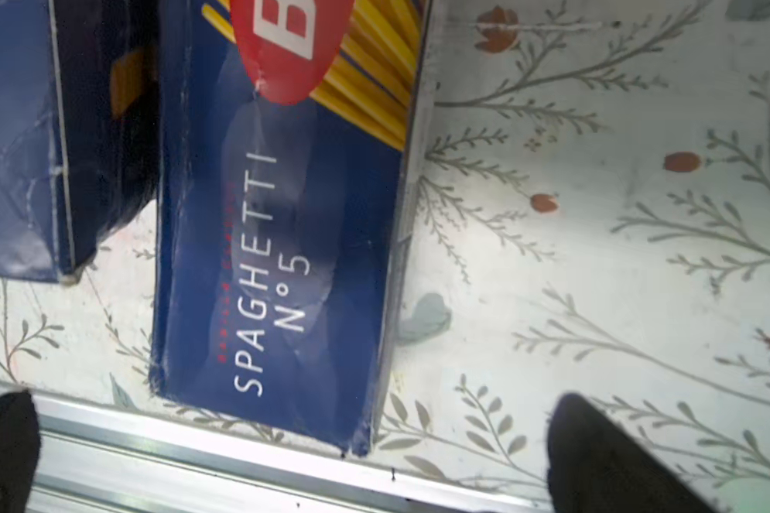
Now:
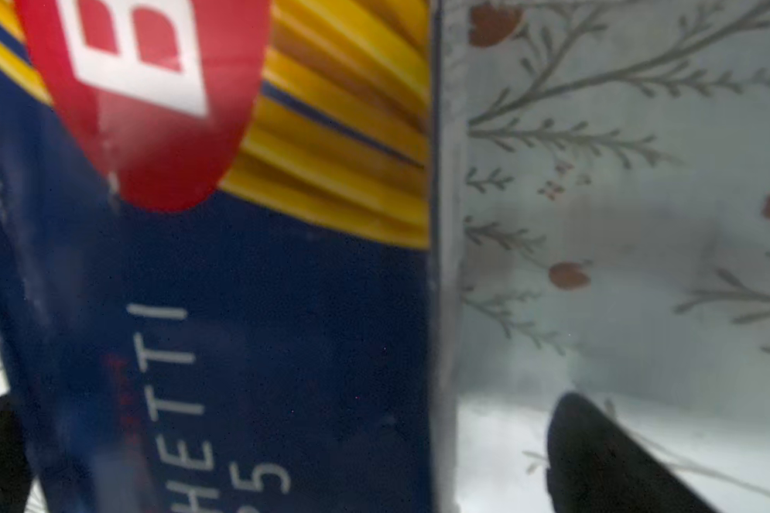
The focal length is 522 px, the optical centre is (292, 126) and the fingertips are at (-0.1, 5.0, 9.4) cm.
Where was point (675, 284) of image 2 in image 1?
[610, 212]
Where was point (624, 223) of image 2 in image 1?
[578, 169]
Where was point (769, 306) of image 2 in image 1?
[670, 230]
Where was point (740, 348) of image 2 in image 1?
[653, 259]
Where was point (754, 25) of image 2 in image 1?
[652, 50]
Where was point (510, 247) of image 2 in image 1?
[506, 182]
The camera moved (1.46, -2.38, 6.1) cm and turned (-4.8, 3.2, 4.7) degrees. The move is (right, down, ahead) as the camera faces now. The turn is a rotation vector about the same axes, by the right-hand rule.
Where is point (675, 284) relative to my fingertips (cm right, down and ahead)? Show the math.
Same point in image 1: (610, 212)
Lens distortion: small
With the camera's turn undone = (610, 212) rotated by (4.8, -3.2, -4.7) degrees = (573, 142)
Parallax in y = 142 - 284 = -142 px
Pixels from centre = 142 - 126 = 16 px
Depth = (focal length · move down - pixels from centre · move ahead) / parallax = (522 · (-2.38) - 16 · 6.1) / (-142) = (-1242.36 - 97.6) / (-142) = -1339.96 / (-142) = 9.4 cm
Right of the camera ≈ 7.0 cm
Down from the camera ≈ 2.7 cm
Offset = (right, down, depth) - fingertips = (7.0, 2.7, 9.4) - (-0.1, 5.0, 9.4) = (7.1, -2.3, 0.0) cm
Would the fingertips close on that exact spot? no
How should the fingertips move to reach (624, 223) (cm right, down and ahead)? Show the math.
Same point in image 1: (578, 169)
Lens distortion: small
With the camera's turn undone = (578, 169) rotated by (4.8, -3.2, -4.7) degrees = (542, 103)
Parallax in y = 103 - 223 = -120 px
Pixels from centre = 103 - 126 = -23 px
Depth = (focal length · move down - pixels from centre · move ahead) / parallax = (522 · (-2.38) - (-23) · 6.1) / (-120) = (-1242.36 - (-140.3)) / (-120) = -1102.06 / (-120) = 9.2 cm
Right of the camera = (x - centre x) · depth / focal length = (624 - 292) · 9.2 / 522 = 5.9 cm
Down from the camera = (y - centre y) · depth / focal length = (223 - 126) · 9.2 / 522 = 1.7 cm
Offset = (right, down, depth) - fingertips = (5.9, 1.7, 9.2) - (-0.1, 5.0, 9.4) = (6.0, -3.3, -0.2) cm
Would the fingertips close on that exact spot? no
